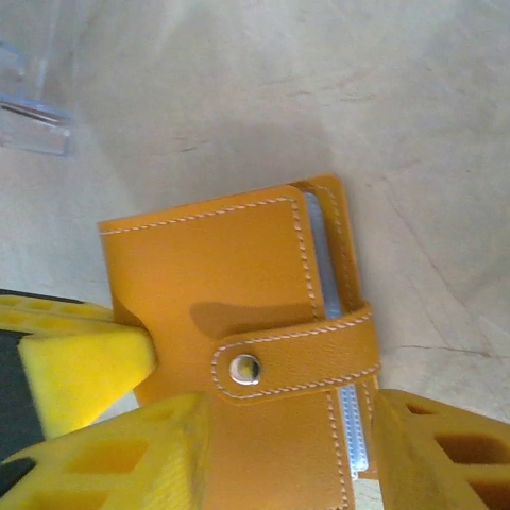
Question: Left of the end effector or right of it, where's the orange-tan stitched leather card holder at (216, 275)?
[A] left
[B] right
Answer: [A] left

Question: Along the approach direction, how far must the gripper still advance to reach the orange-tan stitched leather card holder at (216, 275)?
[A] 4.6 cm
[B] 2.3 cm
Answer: [A] 4.6 cm

